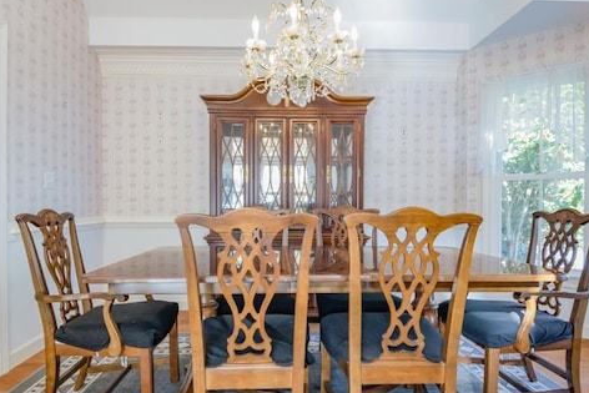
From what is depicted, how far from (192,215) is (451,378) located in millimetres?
1066

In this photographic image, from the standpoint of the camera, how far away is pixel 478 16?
338 cm

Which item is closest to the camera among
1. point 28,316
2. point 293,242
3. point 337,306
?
point 337,306

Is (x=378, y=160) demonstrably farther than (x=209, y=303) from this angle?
Yes

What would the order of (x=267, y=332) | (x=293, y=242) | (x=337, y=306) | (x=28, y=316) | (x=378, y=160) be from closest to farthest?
(x=267, y=332) < (x=337, y=306) < (x=28, y=316) < (x=293, y=242) < (x=378, y=160)

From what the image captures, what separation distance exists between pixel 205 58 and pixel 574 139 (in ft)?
10.4

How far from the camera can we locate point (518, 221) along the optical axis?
336 centimetres

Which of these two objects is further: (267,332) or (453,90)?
(453,90)

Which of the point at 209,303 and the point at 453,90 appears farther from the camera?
the point at 453,90

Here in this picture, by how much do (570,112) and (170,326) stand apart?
3245mm

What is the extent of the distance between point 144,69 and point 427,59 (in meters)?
2.68

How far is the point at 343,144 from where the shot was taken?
3327 mm

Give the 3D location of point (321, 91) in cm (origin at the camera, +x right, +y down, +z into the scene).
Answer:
(22, -86, 321)

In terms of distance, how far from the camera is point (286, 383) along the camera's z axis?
52.6 inches

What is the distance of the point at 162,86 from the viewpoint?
12.1 ft

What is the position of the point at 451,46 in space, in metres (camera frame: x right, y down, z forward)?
(1.41, -1.35, 3.54)

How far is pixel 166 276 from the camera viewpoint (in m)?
1.47

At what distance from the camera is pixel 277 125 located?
3.27 metres

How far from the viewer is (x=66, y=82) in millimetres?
3042

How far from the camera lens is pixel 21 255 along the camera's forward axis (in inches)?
95.2

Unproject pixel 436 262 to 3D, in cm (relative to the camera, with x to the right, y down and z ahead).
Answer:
(49, 23, 134)

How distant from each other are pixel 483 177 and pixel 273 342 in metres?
2.83

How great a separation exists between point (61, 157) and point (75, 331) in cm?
181
